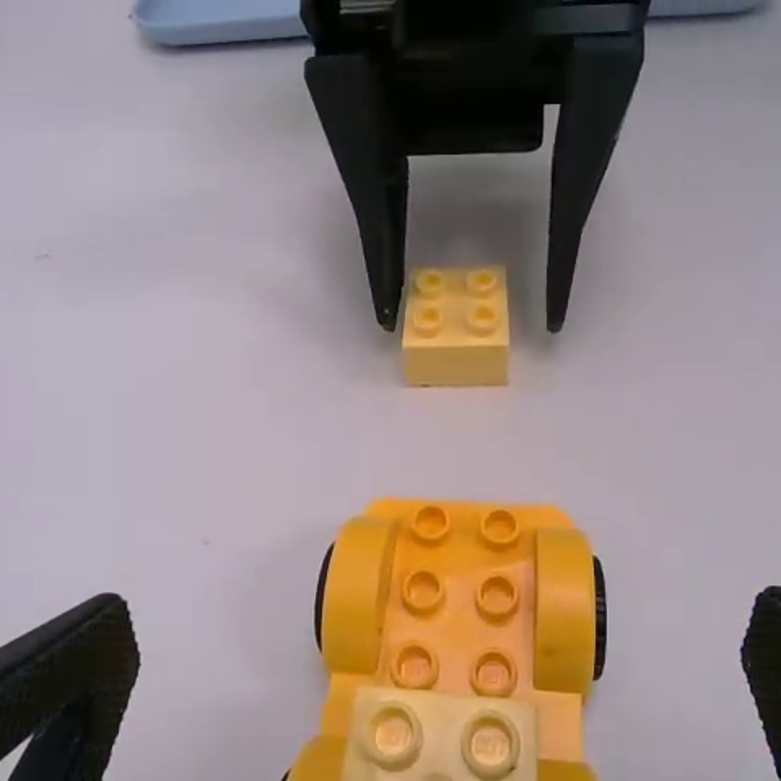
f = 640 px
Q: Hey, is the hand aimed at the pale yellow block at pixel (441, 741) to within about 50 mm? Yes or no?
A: yes
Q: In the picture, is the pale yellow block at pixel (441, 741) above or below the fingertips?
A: below
